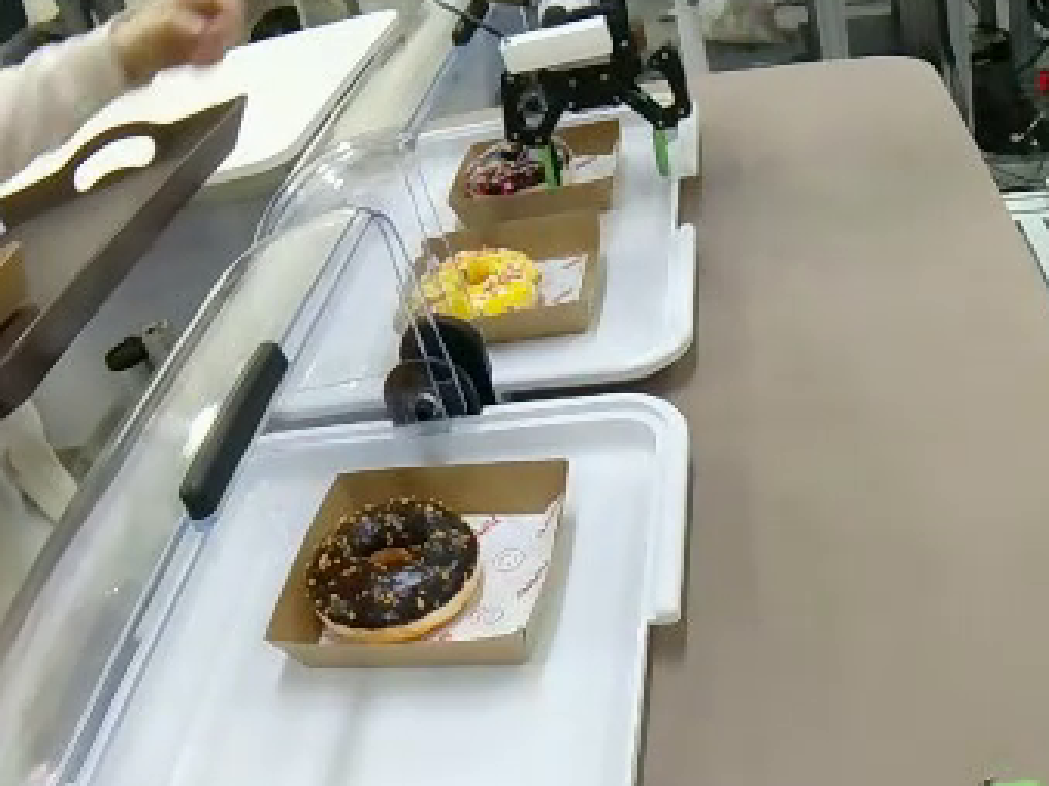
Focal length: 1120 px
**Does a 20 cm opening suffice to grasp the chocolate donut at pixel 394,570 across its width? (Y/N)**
Y

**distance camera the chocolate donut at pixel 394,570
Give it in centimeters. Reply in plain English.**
Seen from the camera, the chocolate donut at pixel 394,570 lies at a depth of 57.4 cm.

